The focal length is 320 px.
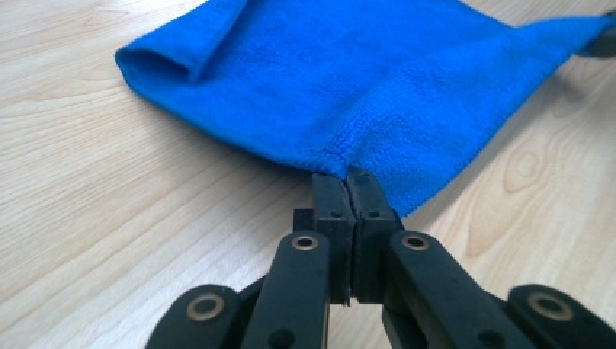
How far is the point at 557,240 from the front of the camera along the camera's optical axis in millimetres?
181

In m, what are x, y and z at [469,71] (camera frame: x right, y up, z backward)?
(0.095, 0.060, -0.185)

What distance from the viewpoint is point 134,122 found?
0.18 m

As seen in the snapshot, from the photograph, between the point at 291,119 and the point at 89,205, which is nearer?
the point at 89,205

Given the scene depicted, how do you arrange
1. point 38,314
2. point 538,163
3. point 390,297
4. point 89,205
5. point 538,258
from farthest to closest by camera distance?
point 538,163
point 538,258
point 89,205
point 38,314
point 390,297

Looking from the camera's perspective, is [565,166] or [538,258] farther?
[565,166]

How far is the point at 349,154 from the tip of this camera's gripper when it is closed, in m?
0.03

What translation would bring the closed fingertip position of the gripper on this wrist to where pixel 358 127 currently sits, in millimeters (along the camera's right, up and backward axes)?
(14, 30, -36)

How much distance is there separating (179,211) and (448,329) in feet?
0.46

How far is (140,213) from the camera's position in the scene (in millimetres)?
155

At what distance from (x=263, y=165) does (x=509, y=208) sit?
149 mm

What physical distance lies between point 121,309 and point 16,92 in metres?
0.15

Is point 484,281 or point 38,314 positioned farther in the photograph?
point 484,281

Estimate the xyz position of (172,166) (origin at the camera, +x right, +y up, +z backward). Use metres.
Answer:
(-0.074, 0.004, -0.171)

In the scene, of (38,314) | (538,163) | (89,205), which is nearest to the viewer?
(38,314)

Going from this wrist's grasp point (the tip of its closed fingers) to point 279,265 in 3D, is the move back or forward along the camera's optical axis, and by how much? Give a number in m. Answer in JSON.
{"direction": "back", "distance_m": 0.048}

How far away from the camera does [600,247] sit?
18.3 centimetres

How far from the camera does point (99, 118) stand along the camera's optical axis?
18.1 cm

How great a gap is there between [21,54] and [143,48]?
0.09 meters

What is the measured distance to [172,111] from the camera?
0.18 metres

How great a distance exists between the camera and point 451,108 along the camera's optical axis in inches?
6.87

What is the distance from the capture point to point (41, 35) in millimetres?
209

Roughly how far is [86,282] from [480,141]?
204 millimetres

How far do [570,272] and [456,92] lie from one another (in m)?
0.12

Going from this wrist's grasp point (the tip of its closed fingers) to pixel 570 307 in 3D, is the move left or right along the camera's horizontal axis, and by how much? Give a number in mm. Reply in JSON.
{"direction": "right", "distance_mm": 37}

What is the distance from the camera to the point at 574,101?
0.839ft

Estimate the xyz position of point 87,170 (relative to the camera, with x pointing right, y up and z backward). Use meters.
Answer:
(-0.115, 0.002, -0.163)
